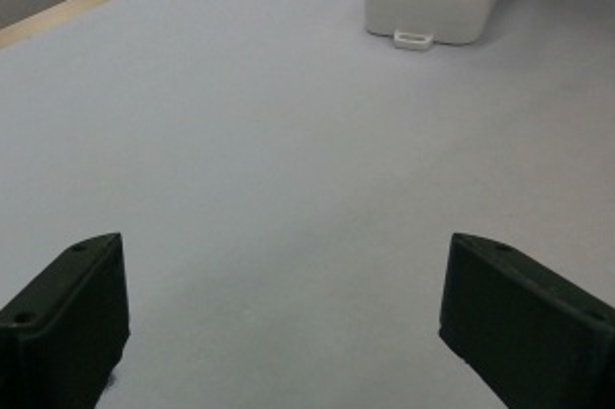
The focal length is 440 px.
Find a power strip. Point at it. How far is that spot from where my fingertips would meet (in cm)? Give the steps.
Where the fingertips would meet: at (291, 254), depth ≈ 11.2 cm
Power strip: at (430, 11), depth ≈ 24.9 cm
Forward = object depth - fingertip depth = 24.9 - 11.2 = 13.7 cm
Right of the fingertips ≈ 9.2 cm
Down from the fingertips ≈ -13.0 cm
Distance = sqrt(forward^2 + right^2 + down^2) = sqrt(13.7^2 + 9.2^2 + (-13.0)^2) = 21.0 cm
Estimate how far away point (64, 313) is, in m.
0.07
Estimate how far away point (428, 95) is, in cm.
23.7
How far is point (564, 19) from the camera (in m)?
0.26
